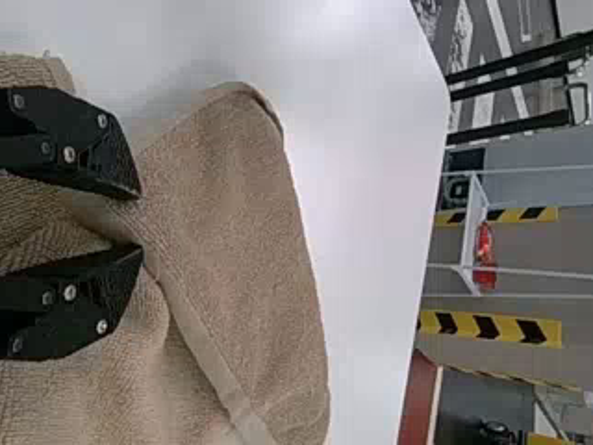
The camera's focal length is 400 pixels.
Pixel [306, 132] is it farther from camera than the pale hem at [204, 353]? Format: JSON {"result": true}
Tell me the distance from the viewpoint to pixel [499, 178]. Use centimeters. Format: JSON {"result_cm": 223.2}
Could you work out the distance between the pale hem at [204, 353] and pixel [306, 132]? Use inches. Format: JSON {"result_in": 9.3}
